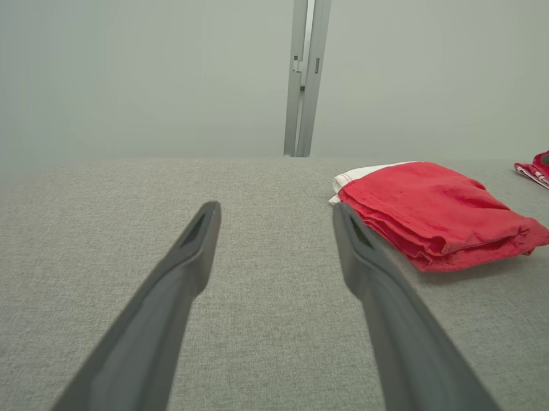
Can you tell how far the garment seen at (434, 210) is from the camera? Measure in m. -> approx. 0.27 m
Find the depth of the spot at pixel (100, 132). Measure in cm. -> approx. 72 cm
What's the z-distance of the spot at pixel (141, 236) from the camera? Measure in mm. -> approx. 284 mm
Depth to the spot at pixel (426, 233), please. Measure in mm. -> approx. 245 mm
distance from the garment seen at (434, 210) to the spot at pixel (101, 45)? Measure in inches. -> approx. 30 in
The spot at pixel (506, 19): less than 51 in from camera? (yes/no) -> yes
